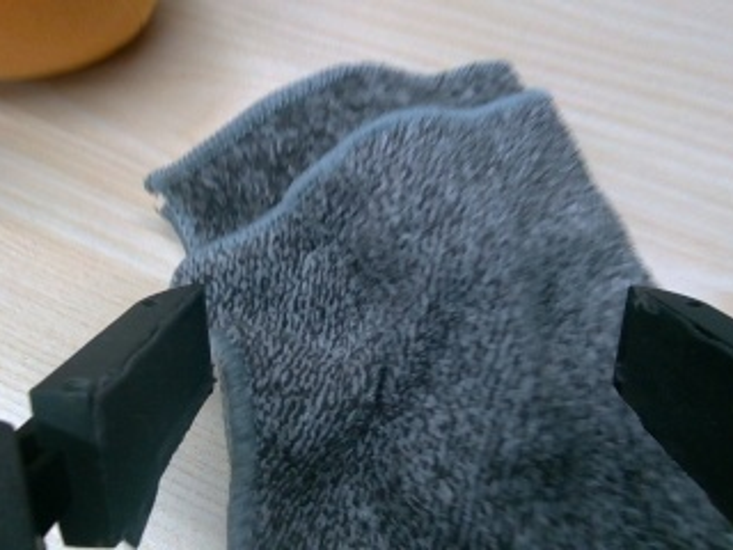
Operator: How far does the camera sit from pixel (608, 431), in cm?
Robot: The camera is 10.8 cm from pixel (608, 431).
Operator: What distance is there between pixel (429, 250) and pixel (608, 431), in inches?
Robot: I get 2.2 in.
